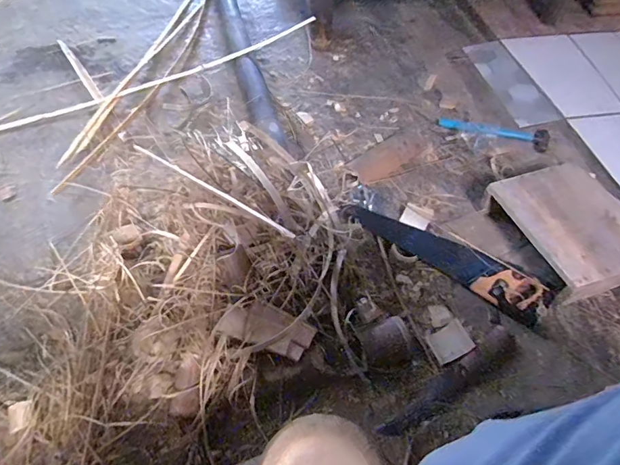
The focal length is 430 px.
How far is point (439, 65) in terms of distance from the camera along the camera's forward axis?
1.356 meters

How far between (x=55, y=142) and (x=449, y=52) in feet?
3.863

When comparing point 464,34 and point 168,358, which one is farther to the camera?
point 464,34

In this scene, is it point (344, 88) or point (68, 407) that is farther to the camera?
point (344, 88)

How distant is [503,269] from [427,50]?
87.0 centimetres

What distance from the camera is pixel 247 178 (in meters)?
0.785

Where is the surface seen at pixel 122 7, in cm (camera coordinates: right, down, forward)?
(-66.3, -79.5, 149.1)

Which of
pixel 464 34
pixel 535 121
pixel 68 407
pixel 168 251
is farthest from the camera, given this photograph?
pixel 464 34

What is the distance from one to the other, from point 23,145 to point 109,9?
0.697m

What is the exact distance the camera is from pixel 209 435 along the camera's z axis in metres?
0.688

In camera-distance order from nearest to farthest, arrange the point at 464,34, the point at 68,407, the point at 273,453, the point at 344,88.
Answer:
the point at 273,453
the point at 68,407
the point at 344,88
the point at 464,34

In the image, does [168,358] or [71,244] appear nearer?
[168,358]

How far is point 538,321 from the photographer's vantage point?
83.7 centimetres

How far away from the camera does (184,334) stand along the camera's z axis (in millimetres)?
746

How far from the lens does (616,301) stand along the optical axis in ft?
2.824

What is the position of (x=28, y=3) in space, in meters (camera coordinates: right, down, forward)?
(-0.988, -0.801, 1.469)

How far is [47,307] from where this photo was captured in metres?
0.819

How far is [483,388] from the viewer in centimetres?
76.5

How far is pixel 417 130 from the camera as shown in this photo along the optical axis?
116.6cm

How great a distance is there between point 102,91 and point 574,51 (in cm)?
139.9

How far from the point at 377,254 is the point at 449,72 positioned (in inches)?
28.60

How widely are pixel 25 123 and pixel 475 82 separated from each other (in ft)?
4.177

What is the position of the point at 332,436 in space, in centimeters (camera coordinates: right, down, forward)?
(1.3, 12.3, 26.0)
